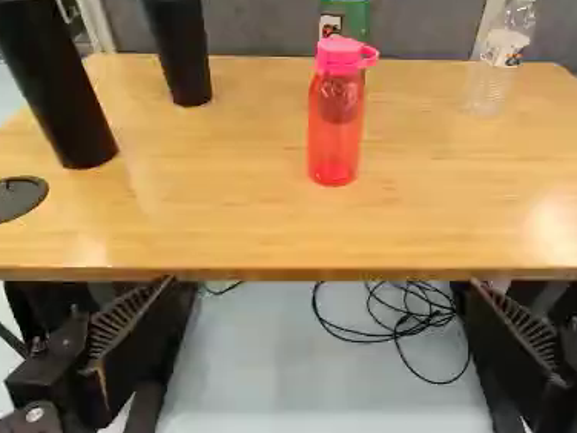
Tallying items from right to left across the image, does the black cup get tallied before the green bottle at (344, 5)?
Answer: no
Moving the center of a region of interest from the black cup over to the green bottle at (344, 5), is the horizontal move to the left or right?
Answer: right
